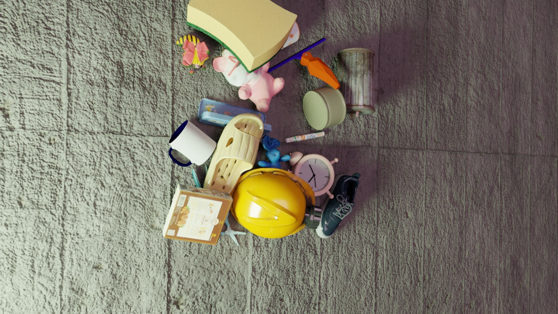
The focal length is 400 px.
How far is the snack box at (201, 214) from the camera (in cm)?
105.3
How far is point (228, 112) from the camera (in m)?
1.097
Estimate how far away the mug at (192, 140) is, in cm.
106.1
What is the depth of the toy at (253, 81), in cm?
113.7
